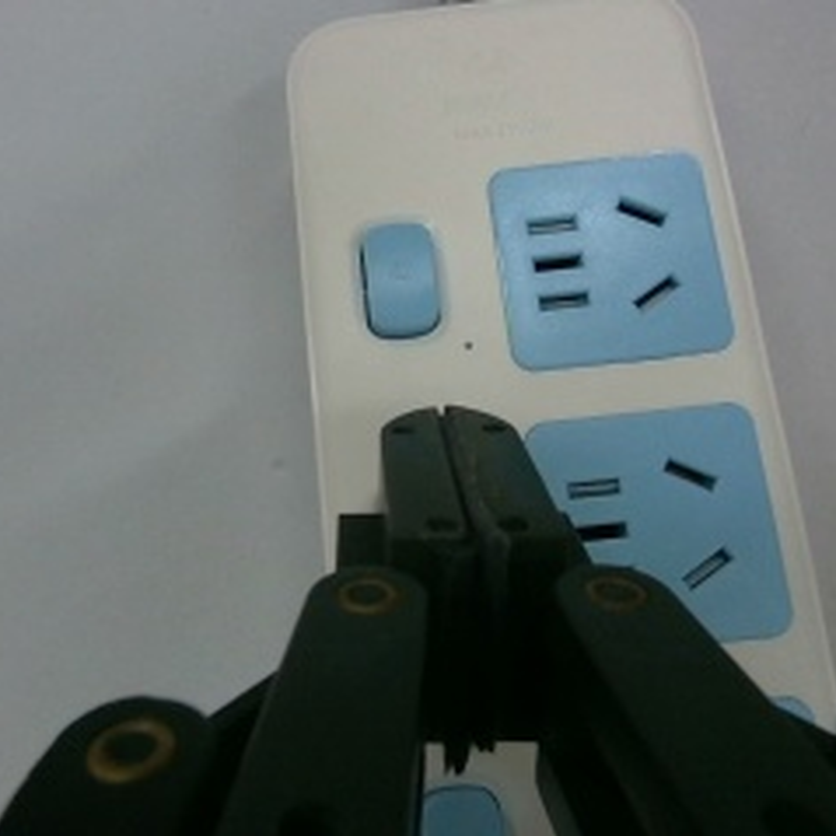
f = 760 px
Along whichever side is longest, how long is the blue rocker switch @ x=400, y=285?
18 mm
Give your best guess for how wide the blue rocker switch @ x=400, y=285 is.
12 mm
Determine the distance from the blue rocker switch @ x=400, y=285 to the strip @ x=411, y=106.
33 mm
